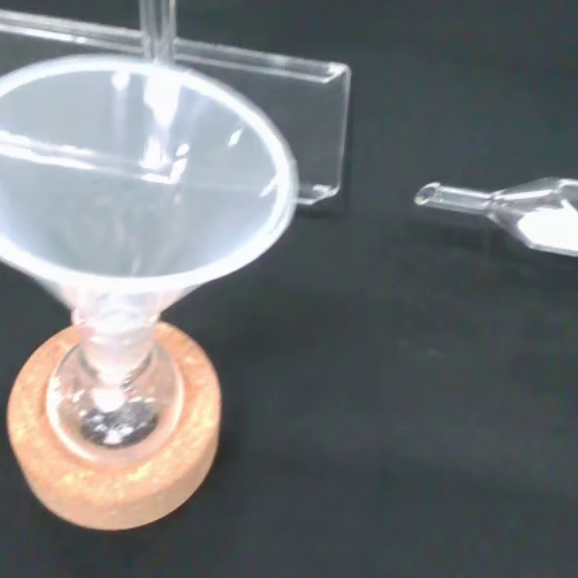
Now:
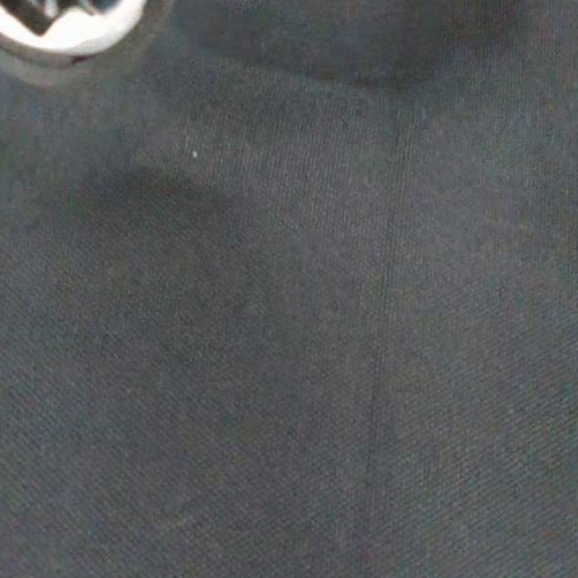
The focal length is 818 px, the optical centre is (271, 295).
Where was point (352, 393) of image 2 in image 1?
out of view
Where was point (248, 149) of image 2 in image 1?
out of view
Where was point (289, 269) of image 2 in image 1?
out of view
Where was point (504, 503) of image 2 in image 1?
out of view
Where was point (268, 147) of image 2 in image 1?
out of view
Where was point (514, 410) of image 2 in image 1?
out of view
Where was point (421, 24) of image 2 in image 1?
out of view
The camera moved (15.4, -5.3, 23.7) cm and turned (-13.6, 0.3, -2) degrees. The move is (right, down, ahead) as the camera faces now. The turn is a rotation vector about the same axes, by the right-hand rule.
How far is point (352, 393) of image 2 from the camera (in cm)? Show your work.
In image 1: out of view, so can't triangulate
Depth by eye ≈ 13.4 cm
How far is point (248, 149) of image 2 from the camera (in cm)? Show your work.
In image 1: out of view, so can't triangulate
Depth by eye ≈ 14.8 cm
